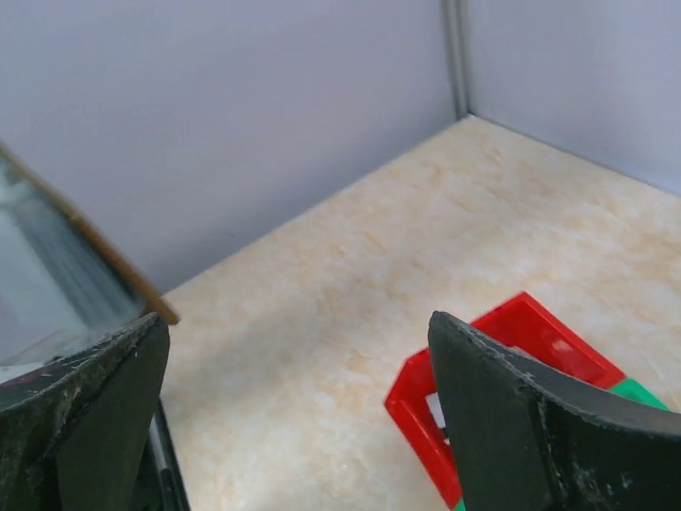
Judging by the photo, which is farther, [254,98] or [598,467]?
[254,98]

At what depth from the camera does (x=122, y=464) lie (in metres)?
0.108

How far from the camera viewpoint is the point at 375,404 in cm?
51.7

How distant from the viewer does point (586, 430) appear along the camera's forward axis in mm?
69

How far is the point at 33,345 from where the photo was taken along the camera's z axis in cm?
74.6

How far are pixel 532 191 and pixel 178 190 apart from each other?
0.547 metres

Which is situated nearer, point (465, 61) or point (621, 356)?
point (621, 356)

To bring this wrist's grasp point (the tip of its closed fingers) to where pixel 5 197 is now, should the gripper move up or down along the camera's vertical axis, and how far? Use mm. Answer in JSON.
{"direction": "up", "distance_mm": 42}

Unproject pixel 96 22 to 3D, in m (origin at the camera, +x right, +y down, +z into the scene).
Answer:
(-0.311, -0.296, 0.563)

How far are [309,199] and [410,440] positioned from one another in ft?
1.705

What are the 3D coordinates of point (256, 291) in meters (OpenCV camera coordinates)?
(-0.130, 0.055, 0.704)

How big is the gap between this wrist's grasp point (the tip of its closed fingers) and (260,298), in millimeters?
553

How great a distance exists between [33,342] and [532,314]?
0.771m

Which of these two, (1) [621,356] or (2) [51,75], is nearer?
(1) [621,356]

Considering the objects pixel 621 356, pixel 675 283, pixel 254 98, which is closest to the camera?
pixel 621 356

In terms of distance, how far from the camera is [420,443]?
1.427 ft

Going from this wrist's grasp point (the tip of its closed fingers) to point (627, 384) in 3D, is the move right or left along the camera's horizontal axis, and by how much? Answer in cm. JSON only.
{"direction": "right", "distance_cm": 24.6}

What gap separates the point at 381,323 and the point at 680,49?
466 mm

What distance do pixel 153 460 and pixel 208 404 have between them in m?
0.089

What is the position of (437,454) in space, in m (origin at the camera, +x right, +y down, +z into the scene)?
(0.087, 0.178, 0.417)

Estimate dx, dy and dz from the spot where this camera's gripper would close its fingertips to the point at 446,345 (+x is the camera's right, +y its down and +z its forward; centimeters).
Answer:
(4.3, 0.4, -1.6)

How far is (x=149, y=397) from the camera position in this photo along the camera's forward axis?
0.414 feet

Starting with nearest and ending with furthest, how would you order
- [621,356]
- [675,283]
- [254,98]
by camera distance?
[621,356], [675,283], [254,98]

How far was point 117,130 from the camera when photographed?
0.639m

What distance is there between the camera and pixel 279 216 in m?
0.851

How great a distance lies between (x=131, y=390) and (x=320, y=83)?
719 mm

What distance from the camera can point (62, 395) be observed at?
80 millimetres
